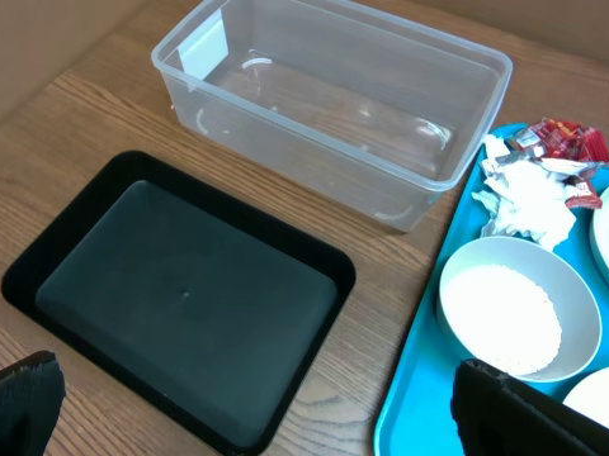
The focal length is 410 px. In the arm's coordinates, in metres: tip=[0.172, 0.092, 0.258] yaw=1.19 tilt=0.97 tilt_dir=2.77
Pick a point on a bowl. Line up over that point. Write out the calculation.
Bowl: pixel (513, 252)
Where the gripper would land: (260, 436)
Offset right in the image ≈ 0.222 m
Offset up in the image ≈ 0.143 m
Image right, in the arm's axes = (cos(yaw), sin(yaw)) = (cos(1.19), sin(1.19)) = (0.372, 0.928)
Image up, in the arm's axes = (-sin(yaw), cos(yaw)) = (-0.928, 0.372)
Move = offset right × image right + offset up × image up = 0.222 × (0.372, 0.928) + 0.143 × (-0.928, 0.372) = (-0.050, 0.259) m
New position = tip + move = (0.172, 0.092) + (-0.050, 0.259) = (0.122, 0.351) m
Length of the move = √((-0.050)² + 0.259²) = 0.264 m
Lined up before the move (within 0.02 m)? 0.264 ≥ 0.02, so no
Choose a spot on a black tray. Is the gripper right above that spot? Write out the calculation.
Black tray: pixel (188, 290)
Where the gripper would land: (260, 436)
Offset right in the image ≈ -0.069 m
Offset up in the image ≈ 0.124 m
Image right, in the arm's axes = (cos(yaw), sin(yaw)) = (cos(1.19), sin(1.19)) = (0.372, 0.928)
Image up, in the arm's axes = (-sin(yaw), cos(yaw)) = (-0.928, 0.372)
Move = offset right × image right + offset up × image up = -0.069 × (0.372, 0.928) + 0.124 × (-0.928, 0.372) = (-0.141, -0.018) m
New position = tip + move = (0.172, 0.092) + (-0.141, -0.018) = (0.031, 0.074) m
Length of the move = √((-0.141)² + (-0.018)²) = 0.142 m
Lined up (within 0.02 m)? 0.142 ≥ 0.02, so no
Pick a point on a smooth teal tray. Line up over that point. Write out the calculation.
Smooth teal tray: pixel (416, 431)
Where the gripper would land: (260, 436)
Offset right in the image ≈ 0.124 m
Offset up in the image ≈ 0.003 m
Image right, in the arm's axes = (cos(yaw), sin(yaw)) = (cos(1.19), sin(1.19)) = (0.372, 0.928)
Image up, in the arm's axes = (-sin(yaw), cos(yaw)) = (-0.928, 0.372)
Move = offset right × image right + offset up × image up = 0.124 × (0.372, 0.928) + 0.003 × (-0.928, 0.372) = (0.043, 0.116) m
New position = tip + move = (0.172, 0.092) + (0.043, 0.116) = (0.215, 0.208) m
Length of the move = √(0.043² + 0.116²) = 0.124 m
Lined up before the move (within 0.02 m)? 0.124 ≥ 0.02, so no
